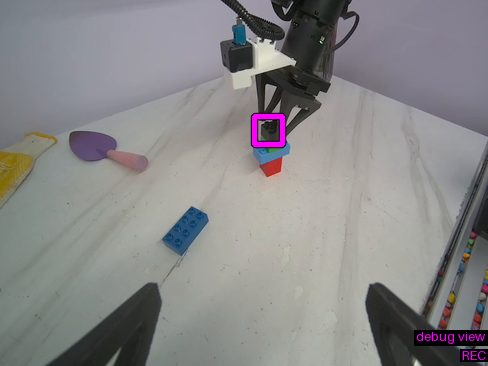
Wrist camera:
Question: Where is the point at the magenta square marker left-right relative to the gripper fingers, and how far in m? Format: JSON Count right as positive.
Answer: {"right_m": 0.002}

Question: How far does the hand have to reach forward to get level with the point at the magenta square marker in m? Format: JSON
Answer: {"result_m": 0.289}

